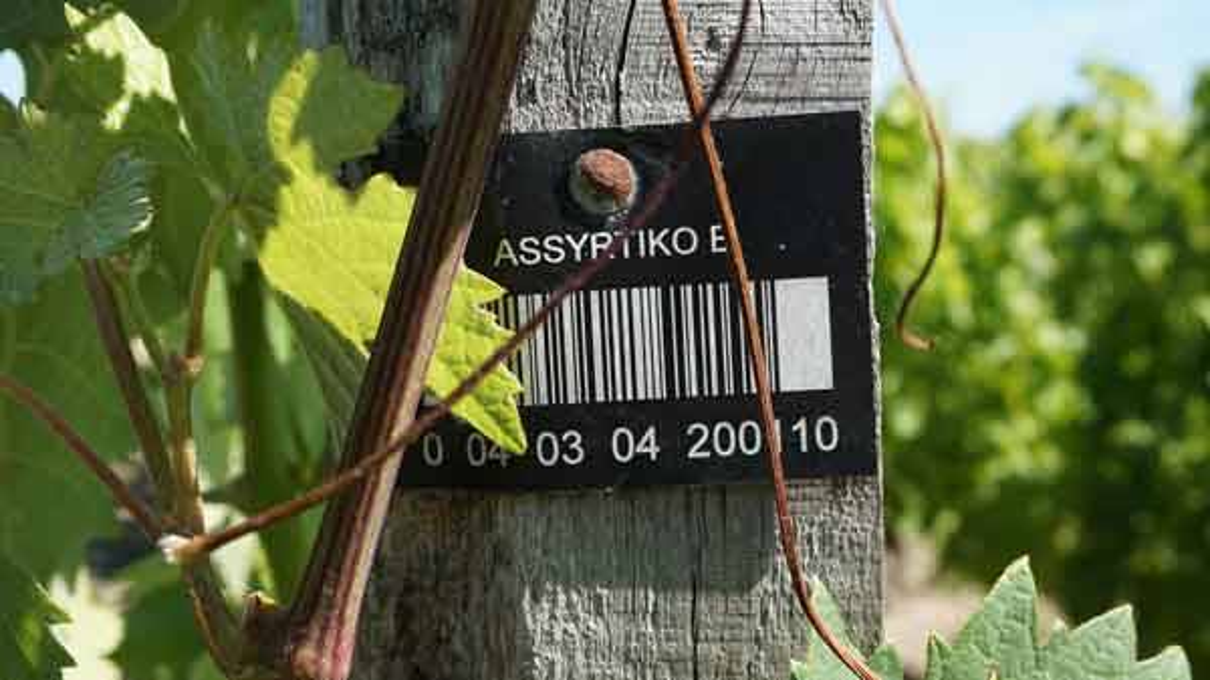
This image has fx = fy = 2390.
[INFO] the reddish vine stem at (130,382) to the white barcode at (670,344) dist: 9 cm
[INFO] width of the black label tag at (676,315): 8 cm
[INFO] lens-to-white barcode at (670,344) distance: 39 cm
